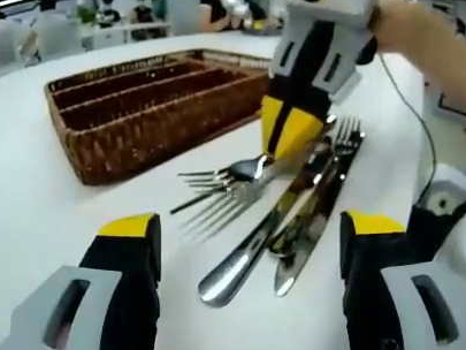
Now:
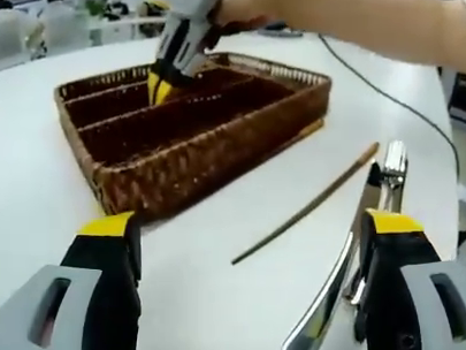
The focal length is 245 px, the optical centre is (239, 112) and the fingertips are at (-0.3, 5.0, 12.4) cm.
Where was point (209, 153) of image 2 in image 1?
[162, 125]
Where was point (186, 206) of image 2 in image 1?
[143, 170]
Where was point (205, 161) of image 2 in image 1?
[157, 131]
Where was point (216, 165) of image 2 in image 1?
[168, 135]
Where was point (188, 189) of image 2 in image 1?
[143, 154]
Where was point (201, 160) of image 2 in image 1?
[154, 130]
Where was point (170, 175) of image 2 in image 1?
[127, 140]
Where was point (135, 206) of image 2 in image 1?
[99, 167]
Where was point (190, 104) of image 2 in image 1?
[155, 89]
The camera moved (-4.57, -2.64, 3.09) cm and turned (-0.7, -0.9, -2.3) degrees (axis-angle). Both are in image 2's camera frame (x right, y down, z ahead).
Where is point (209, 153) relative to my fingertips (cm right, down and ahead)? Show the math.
In image 1: (162, 125)
Lens distortion: too large to triangulate
Depth ≈ 19.0 cm
Right of the camera = (x - centre x) × depth / focal length = (209 - 239) × 19.0 / 245 = -2.3 cm
Down from the camera = (y - centre y) × depth / focal length = (153 - 112) × 19.0 / 245 = 3.2 cm
From the fingertips = (right, down, depth) - fingertips = (-2.3, 3.2, 19.0) - (-0.3, 5.0, 12.4) = (-2.0, -1.8, 6.6) cm
Would closing now pinch that exact spot? no
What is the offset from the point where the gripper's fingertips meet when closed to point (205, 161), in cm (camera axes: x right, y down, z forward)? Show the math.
In image 1: (157, 131)
Lens distortion: too large to triangulate
Depth ≈ 18.8 cm
Right of the camera ≈ -2.7 cm
Down from the camera ≈ 3.9 cm
From the fingertips = (right, down, depth) - fingertips = (-2.7, 3.9, 18.8) - (-0.3, 5.0, 12.4) = (-2.4, -1.1, 6.4) cm
Would closing now pinch that exact spot? no
